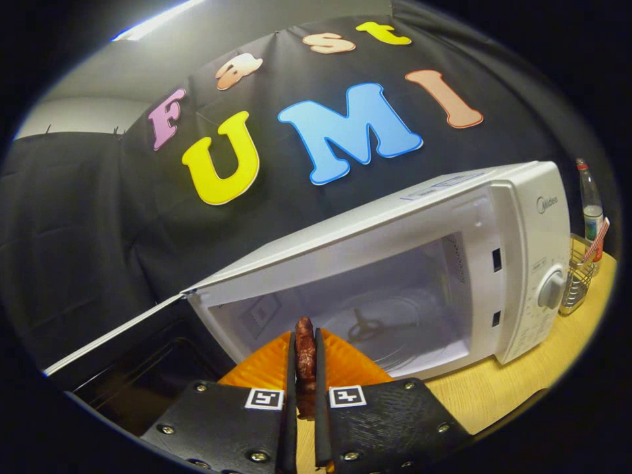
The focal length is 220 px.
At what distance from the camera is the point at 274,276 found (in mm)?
166

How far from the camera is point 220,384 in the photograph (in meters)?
0.06

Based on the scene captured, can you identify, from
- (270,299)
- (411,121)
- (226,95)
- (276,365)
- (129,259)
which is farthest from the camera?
(129,259)

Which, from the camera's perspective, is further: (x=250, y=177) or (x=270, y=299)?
(x=250, y=177)

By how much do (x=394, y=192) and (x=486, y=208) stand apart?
429 mm

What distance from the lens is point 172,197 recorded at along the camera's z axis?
677 mm

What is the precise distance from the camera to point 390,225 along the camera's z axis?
137mm

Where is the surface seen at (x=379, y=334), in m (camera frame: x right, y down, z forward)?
(0.101, 0.172, 0.294)

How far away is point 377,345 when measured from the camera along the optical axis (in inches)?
10.63

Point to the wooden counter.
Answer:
(536, 375)

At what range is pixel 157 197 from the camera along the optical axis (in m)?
0.69

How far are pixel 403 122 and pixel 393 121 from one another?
29 mm

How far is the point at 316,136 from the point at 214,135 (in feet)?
1.24

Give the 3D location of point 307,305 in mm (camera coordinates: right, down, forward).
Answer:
(-18, 164, 427)

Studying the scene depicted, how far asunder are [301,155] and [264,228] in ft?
0.87

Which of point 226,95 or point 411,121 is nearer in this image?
point 411,121

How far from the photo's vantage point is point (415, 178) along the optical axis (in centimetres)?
50.7

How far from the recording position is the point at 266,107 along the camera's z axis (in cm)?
57.1
